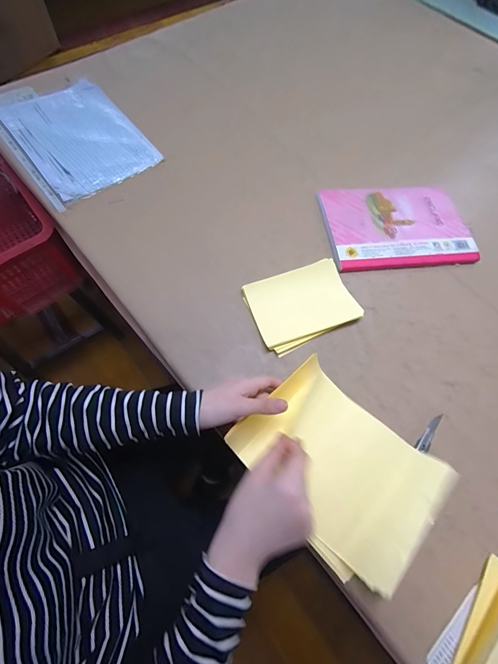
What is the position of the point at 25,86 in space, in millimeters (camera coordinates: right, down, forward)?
(-460, -505, 627)

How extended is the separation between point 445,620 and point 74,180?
80.9 centimetres

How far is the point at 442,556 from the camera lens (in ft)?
1.346

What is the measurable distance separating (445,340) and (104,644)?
0.603m

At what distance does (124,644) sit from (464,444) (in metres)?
0.506

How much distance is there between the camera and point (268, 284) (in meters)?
0.521

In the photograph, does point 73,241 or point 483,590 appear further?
point 73,241

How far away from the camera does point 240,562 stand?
1.062ft

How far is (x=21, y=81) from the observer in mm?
634

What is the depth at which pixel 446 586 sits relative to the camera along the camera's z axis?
402 millimetres

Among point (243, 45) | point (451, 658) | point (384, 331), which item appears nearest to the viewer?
point (451, 658)

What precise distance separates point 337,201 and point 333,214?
0.103 ft

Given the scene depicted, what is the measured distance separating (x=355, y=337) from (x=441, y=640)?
356mm

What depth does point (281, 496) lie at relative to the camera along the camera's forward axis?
32.6 centimetres

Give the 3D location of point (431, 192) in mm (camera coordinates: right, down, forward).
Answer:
(344, -265, 623)

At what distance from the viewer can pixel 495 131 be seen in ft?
2.342

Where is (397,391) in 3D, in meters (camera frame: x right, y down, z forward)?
(0.215, 0.084, 0.492)

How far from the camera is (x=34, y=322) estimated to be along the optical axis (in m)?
1.180

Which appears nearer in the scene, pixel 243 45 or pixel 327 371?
pixel 327 371

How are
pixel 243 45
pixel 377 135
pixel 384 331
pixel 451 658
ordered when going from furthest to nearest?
pixel 243 45 → pixel 377 135 → pixel 384 331 → pixel 451 658

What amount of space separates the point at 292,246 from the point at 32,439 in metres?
0.469

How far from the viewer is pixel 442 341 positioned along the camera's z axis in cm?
52.6

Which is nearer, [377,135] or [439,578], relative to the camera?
[439,578]
